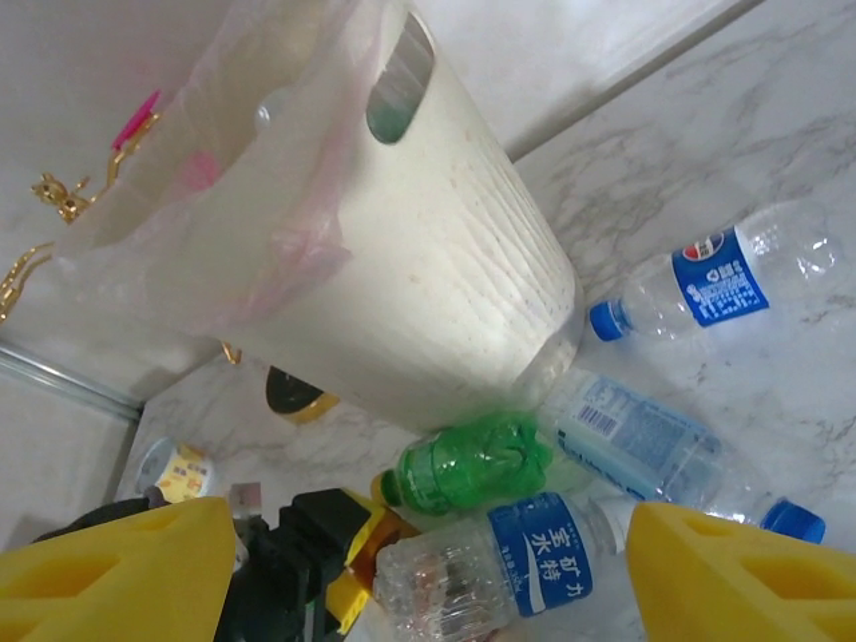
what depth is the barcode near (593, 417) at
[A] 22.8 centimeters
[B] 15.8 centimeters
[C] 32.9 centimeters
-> C
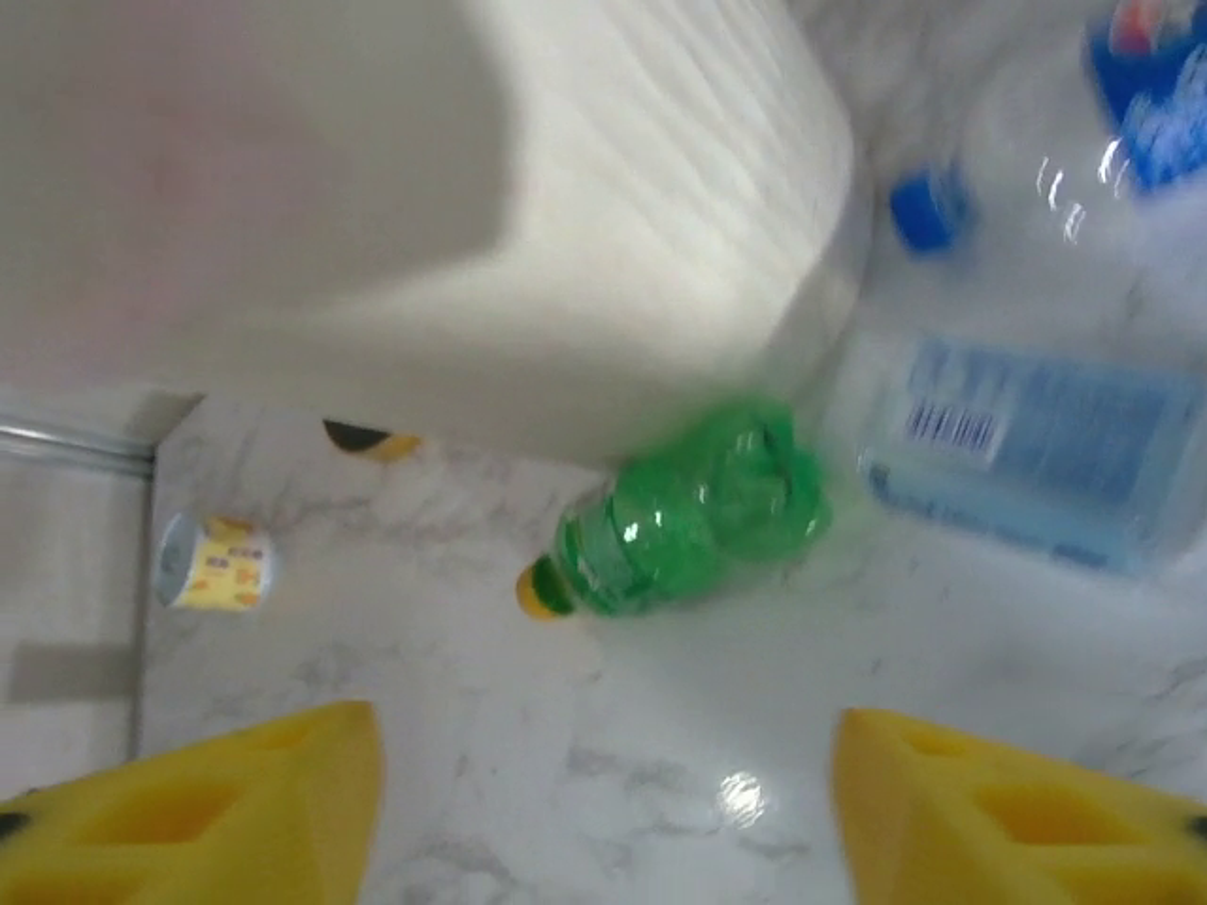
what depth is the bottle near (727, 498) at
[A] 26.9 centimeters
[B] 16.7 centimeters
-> A
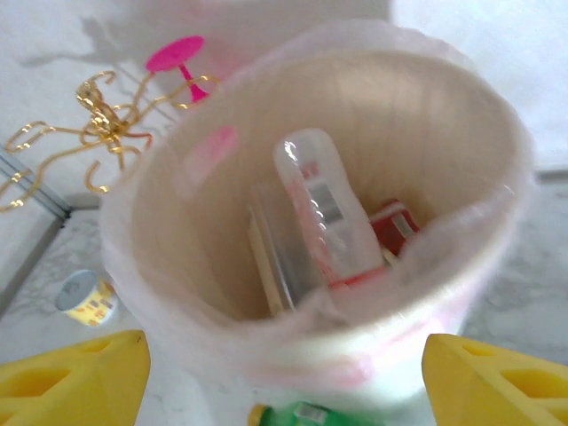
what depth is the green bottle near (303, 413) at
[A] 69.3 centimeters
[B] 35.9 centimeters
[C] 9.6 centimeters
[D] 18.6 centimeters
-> B
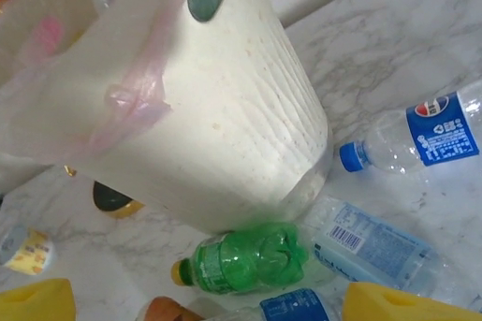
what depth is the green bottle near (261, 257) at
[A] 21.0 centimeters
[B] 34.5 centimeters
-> B
